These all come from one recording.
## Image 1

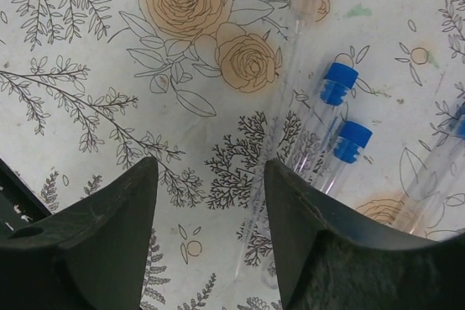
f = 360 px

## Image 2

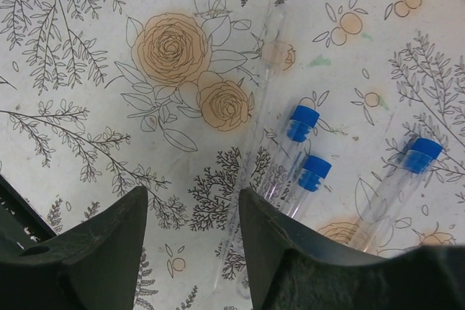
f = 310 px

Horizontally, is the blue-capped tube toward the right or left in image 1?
Right
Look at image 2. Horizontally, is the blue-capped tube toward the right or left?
Right
